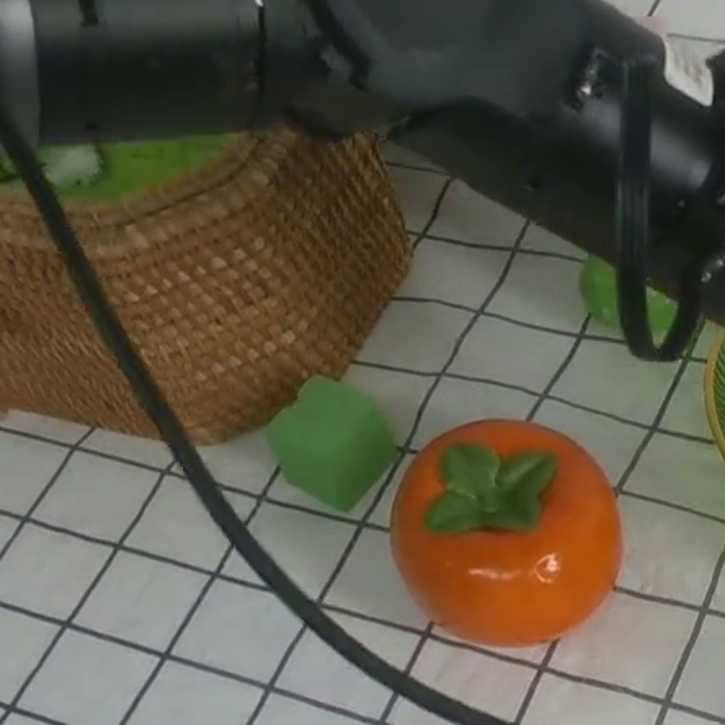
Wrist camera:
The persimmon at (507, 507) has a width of 81mm.
